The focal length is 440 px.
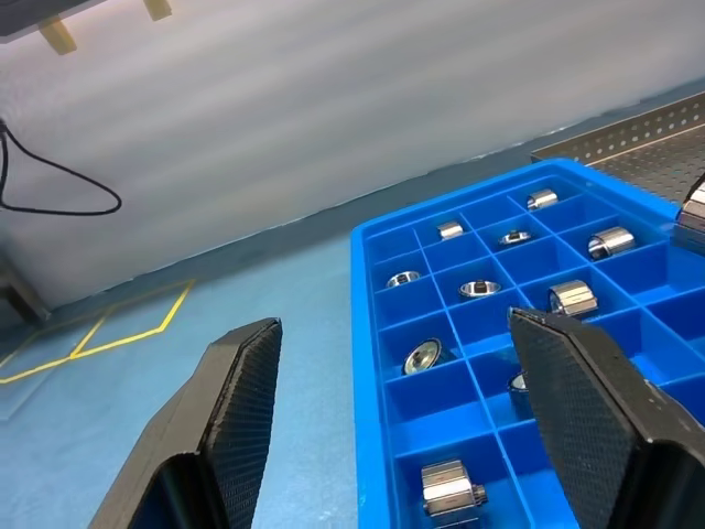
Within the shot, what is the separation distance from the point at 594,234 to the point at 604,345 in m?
0.289

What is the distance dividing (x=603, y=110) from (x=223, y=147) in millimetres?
584

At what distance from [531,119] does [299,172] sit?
1.208 feet

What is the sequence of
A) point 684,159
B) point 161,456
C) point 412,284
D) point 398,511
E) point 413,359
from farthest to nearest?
point 684,159, point 412,284, point 413,359, point 398,511, point 161,456

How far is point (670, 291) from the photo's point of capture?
28.4 centimetres

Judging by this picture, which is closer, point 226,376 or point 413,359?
point 226,376

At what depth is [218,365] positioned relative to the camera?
0.258 ft

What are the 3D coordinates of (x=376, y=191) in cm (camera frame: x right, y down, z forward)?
(3.8, -12.2, 71.1)

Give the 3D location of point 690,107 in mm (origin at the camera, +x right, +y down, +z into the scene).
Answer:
(391, -184, 499)

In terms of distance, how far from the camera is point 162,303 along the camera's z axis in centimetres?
61.8

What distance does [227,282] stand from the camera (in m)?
0.602

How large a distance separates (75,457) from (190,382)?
15.46 inches

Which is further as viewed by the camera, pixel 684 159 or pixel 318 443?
pixel 684 159

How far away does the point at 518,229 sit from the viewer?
38.4cm

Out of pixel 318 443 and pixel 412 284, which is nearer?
pixel 318 443

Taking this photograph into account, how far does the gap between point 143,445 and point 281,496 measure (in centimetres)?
22.7

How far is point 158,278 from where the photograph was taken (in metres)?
0.725

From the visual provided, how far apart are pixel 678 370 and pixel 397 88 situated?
1.763 ft

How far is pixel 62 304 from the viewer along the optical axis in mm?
783

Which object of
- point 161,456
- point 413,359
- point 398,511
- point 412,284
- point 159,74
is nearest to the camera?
point 161,456

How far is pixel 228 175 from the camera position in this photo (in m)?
0.694

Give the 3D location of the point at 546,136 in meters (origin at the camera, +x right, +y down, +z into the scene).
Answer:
(0.298, -0.200, 0.665)

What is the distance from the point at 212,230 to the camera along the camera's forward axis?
73.6 cm
